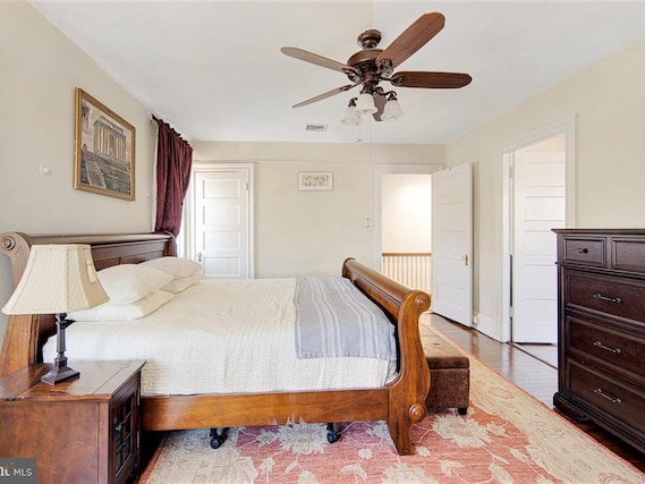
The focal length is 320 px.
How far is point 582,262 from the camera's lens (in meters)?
2.02

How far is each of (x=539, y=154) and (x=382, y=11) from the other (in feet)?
8.42

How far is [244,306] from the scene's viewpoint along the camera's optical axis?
2.10 meters

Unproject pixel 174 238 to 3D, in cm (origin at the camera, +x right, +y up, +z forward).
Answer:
(-171, 4, 369)

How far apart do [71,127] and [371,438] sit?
275 centimetres

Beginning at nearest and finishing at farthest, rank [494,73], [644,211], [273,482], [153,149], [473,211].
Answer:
[273,482] → [644,211] → [494,73] → [153,149] → [473,211]

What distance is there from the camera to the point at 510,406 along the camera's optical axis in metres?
2.21

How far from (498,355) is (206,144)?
430 cm

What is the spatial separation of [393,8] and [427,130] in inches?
95.8

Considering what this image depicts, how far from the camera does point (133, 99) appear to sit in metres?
2.98

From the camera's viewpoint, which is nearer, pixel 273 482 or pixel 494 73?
pixel 273 482

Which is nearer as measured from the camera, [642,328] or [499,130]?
[642,328]

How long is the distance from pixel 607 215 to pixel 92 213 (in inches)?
150

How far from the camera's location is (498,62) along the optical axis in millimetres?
2439

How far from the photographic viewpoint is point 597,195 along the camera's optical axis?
8.03 ft

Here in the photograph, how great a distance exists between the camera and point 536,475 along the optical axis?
1.59 meters

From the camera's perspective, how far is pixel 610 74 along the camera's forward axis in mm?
2332

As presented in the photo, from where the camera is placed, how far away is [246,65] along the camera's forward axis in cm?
243

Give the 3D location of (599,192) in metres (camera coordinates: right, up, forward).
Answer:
(2.08, 0.37, 2.44)

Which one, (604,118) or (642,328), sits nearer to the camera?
(642,328)

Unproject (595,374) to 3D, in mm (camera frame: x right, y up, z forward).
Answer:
(1631, -793, 1936)

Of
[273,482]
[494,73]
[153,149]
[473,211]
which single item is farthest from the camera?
[473,211]

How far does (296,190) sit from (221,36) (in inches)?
99.7
